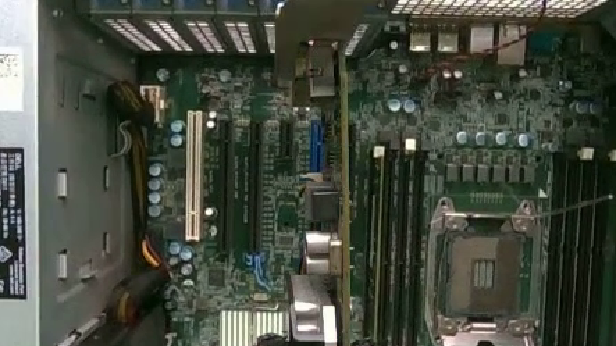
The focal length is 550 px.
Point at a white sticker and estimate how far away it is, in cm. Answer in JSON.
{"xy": [6, 60], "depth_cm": 22.6}
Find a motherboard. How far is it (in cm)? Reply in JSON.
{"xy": [485, 159], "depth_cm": 36.9}
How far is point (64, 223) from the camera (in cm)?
25.9
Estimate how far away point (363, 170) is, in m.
0.371
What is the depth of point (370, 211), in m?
0.371
